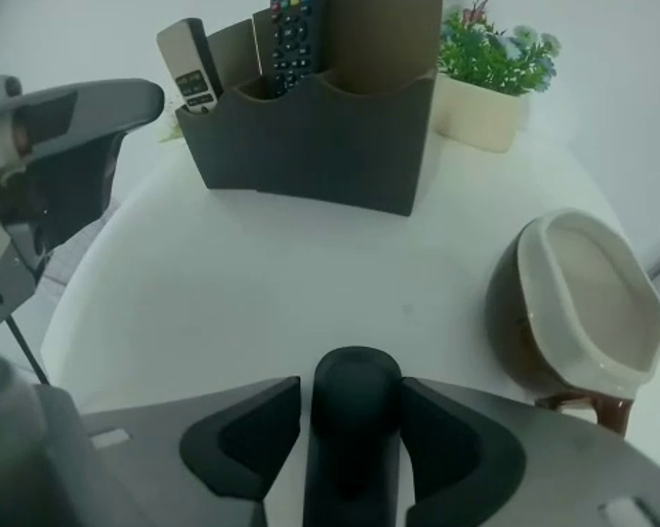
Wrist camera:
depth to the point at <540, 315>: 53 millimeters
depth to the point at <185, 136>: 190 millimeters
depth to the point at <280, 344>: 122 millimeters
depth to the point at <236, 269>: 163 millimeters
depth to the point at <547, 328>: 50 millimeters
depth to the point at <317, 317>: 129 millimeters
